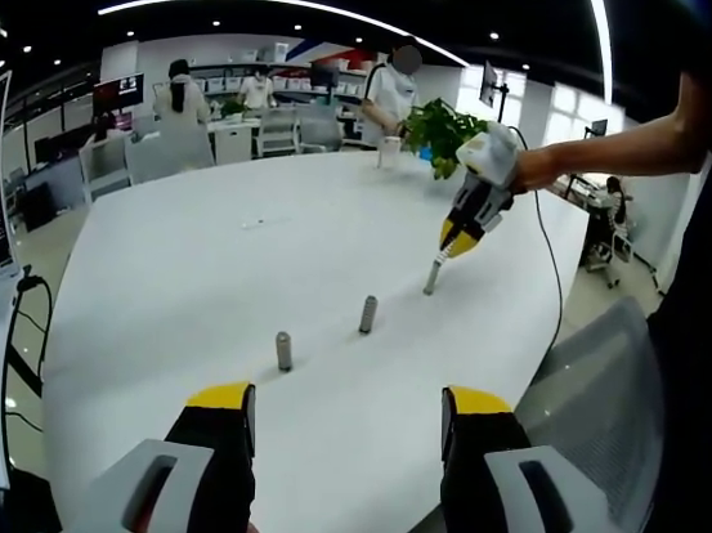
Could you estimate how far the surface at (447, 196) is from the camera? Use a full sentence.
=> Seen from the camera, the surface at (447, 196) lies at a depth of 908 mm.
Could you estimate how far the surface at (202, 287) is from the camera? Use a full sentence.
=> Seen from the camera, the surface at (202, 287) lies at a depth of 381 mm.
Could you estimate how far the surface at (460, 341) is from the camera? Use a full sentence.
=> Seen from the camera, the surface at (460, 341) lies at a depth of 354 mm.
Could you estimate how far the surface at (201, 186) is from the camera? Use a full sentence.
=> Seen from the camera, the surface at (201, 186) lies at a depth of 765 mm.
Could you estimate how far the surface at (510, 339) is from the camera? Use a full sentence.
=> Seen from the camera, the surface at (510, 339) lies at a depth of 362 mm.
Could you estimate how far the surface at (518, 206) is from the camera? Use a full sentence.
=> Seen from the camera, the surface at (518, 206) lies at a depth of 983 mm.
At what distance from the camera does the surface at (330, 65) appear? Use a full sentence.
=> The distance from the camera to the surface at (330, 65) is 3416 mm.
